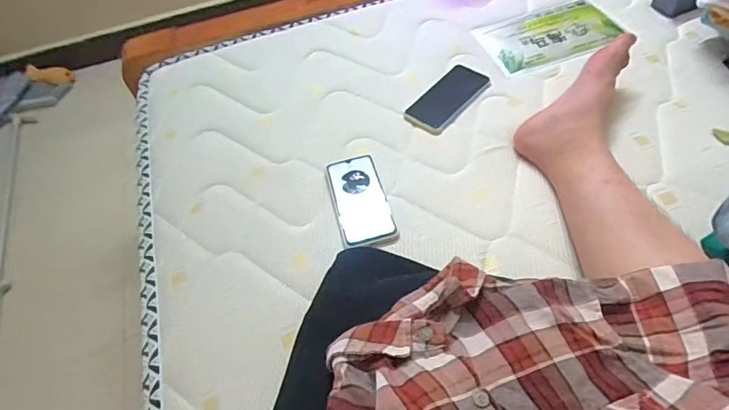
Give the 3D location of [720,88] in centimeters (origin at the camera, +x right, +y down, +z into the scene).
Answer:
(56.9, -18.7, 72.5)

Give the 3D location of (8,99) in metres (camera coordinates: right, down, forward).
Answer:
(-1.134, -0.336, 1.446)

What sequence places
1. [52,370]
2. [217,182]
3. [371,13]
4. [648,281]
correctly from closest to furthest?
[648,281]
[217,182]
[371,13]
[52,370]

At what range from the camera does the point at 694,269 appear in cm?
42.8

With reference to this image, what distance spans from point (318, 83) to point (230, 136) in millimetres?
187

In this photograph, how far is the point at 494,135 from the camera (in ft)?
2.35

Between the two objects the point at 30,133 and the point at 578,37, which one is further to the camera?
the point at 30,133

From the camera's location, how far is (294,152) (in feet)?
2.38

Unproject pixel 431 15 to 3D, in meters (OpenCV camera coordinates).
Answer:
(0.138, -0.387, 0.927)

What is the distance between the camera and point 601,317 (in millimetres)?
433

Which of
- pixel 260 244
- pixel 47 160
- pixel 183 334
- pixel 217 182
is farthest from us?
pixel 47 160

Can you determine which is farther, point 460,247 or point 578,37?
point 578,37

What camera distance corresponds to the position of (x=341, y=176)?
26.51 inches

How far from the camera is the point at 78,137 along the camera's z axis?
1.55m

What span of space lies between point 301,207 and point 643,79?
588 mm

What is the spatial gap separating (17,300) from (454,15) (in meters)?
1.23

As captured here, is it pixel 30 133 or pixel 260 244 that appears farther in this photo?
pixel 30 133

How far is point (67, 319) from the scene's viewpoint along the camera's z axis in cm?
126.5

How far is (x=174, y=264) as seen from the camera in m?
0.62

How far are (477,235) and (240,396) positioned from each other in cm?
34.9

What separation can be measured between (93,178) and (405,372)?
1.52 meters

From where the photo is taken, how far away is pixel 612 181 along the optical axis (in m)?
0.55

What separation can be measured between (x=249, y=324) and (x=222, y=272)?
0.296 feet
